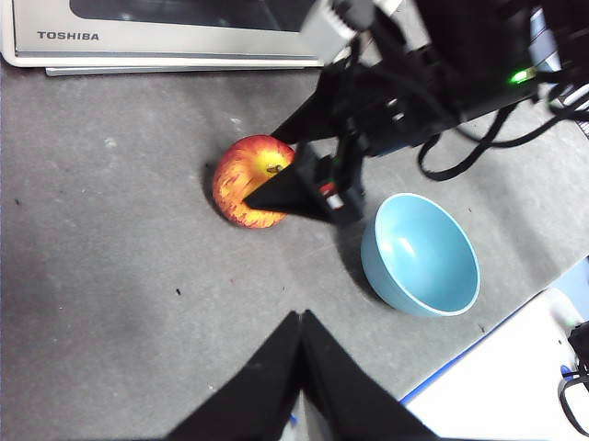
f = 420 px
width of the blue bowl located at (x=420, y=255) in scene (millimeters):
116
farther object (the blue bowl located at (x=420, y=255) | the apple located at (x=247, y=176)):
blue bowl
measured distance the apple located at (x=247, y=176) to the blue bowl located at (x=420, y=255) (millimeters):
217
